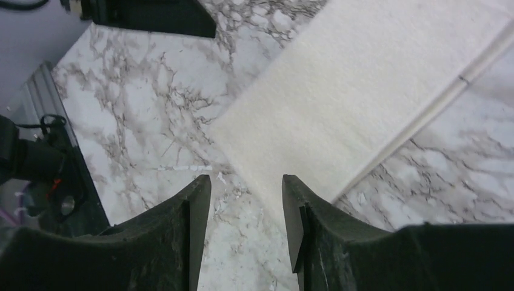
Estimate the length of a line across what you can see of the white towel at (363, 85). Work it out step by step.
Real span ≈ 16.0 cm
Endpoints: (311, 24), (408, 137)
Apparent span = √((408 - 311)² + (137 - 24)²) = 149 px
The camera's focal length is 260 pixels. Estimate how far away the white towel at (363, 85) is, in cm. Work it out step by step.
Distance from the camera = focal length × real span / apparent span = 260 × 16.0 / 149 = 27.9 cm
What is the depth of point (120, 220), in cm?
36.5
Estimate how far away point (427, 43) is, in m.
0.244
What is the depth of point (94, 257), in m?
0.045
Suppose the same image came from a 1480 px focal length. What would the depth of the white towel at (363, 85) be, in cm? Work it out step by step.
Distance from the camera = focal length × real span / apparent span = 1480 × 16.0 / 149 = 158.9 cm
